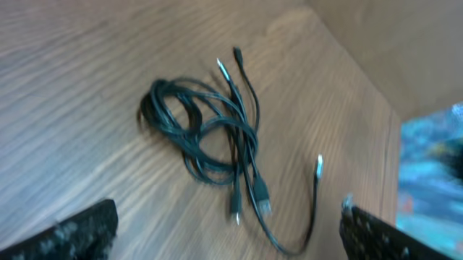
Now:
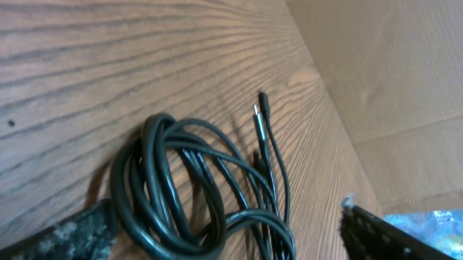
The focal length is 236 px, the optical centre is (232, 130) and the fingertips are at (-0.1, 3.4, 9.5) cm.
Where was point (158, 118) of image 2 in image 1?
[157, 83]
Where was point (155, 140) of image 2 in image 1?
[155, 92]
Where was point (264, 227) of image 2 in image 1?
[237, 129]
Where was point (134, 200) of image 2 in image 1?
[155, 116]
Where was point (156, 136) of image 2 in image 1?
[156, 90]
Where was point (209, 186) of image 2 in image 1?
[194, 110]
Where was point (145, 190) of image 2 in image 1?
[158, 112]
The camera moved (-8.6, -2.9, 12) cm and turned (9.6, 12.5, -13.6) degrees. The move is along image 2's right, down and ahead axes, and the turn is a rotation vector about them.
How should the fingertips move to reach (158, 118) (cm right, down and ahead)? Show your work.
In image 1: (157, 83)
Lens distortion: small
Corrected for the turn = (157, 83) rotated by (-9.6, -12.5, 13.6) degrees = (108, 97)
Disparity in x = 108 - 158 = -50 px
Pixels from centre = 108 - 232 = -124 px
Depth = (focal length · move right - pixels from centre · move ahead) / disparity = (236 · (-8.6) - (-124) · 12) / (-50) = (-2029.6 - (-1488)) / (-50) = -541.6 / (-50) = 10.8 cm
Right of the camera = (x - centre x) · depth / focal length = (158 - 232) · 10.8 / 236 = -3.4 cm
Down from the camera = (y - centre y) · depth / focal length = (118 - 130) · 10.8 / 236 = -0.5 cm
Offset = (right, down, depth) - fingertips = (-3.4, -0.5, 10.8) - (-0.1, 3.4, 9.5) = (-3.3, -3.9, 1.3) cm
Between the fingers? no
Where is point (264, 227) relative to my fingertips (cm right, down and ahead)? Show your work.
In image 1: (237, 129)
Lens distortion: small
Corrected for the turn = (237, 129) rotated by (-9.6, -12.5, 13.6) degrees = (180, 164)
Disparity in x = 180 - 264 = -84 px
Pixels from centre = 180 - 232 = -52 px
Depth = (focal length · move right - pixels from centre · move ahead) / disparity = (236 · (-8.6) - (-52) · 12) / (-84) = (-2029.6 - (-624)) / (-84) = -1405.6 / (-84) = 16.7 cm
Right of the camera = (x - centre x) · depth / focal length = (264 - 232) · 16.7 / 236 = 2.3 cm
Down from the camera = (y - centre y) · depth / focal length = (227 - 130) · 16.7 / 236 = 6.9 cm
Offset = (right, down, depth) - fingertips = (2.3, 6.9, 16.7) - (-0.1, 3.4, 9.5) = (2.4, 3.5, 7.2) cm
Between the fingers? no
